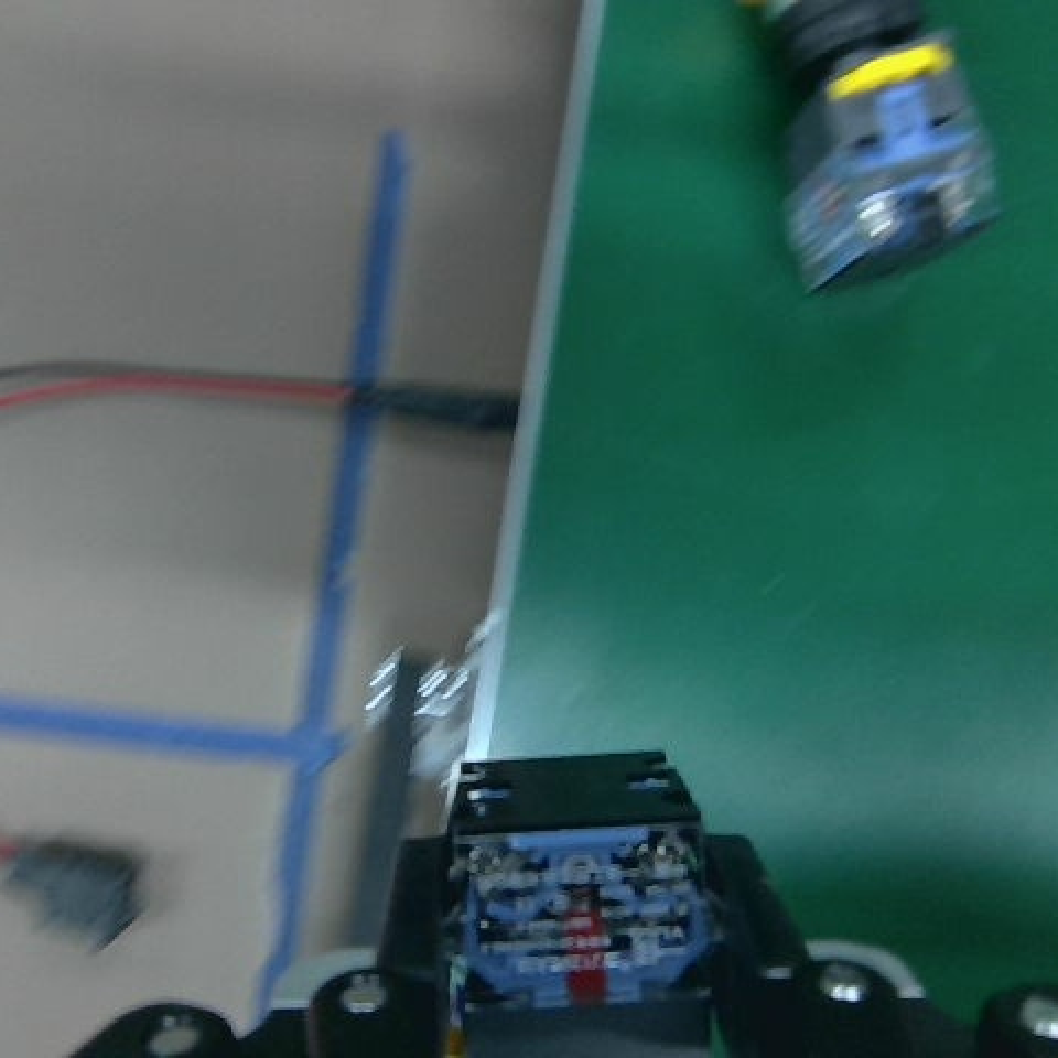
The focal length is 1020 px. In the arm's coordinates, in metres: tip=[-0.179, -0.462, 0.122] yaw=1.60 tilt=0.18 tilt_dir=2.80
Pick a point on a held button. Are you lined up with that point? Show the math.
Held button: pixel (574, 937)
Spot straight below the gripper: (570, 899)
Offset right in the image ≈ -0.002 m
Offset up in the image ≈ 0.002 m
Image right, in the arm's axes = (cos(yaw), sin(yaw)) = (cos(1.60), sin(1.60)) = (-0.029, 1.000)
Image up, in the arm's axes = (-sin(yaw), cos(yaw)) = (-1.000, -0.029)
Move = offset right · image right + offset up · image up = -0.002 · (-0.029, 1.000) + 0.002 · (-1.000, -0.029) = (-0.002, -0.002) m
New position = tip + move = (-0.179, -0.462) + (-0.002, -0.002) = (-0.181, -0.464) m
Length of the move = √((-0.002)² + (-0.002)²) = 0.003 m
Lined up (within 0.02 m)? 0.003 < 0.02, so yes
